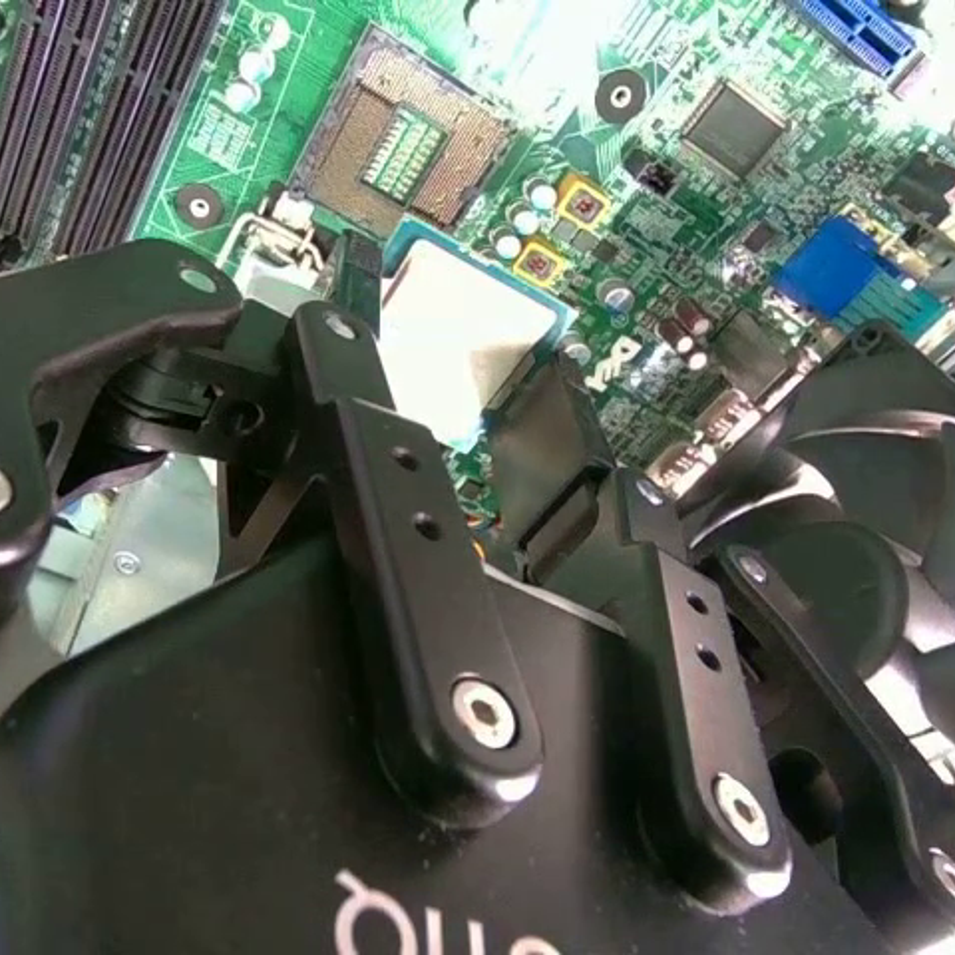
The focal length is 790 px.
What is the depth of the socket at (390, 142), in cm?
18.4
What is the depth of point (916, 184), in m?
0.19
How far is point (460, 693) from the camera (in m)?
0.07
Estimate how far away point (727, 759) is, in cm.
7.8
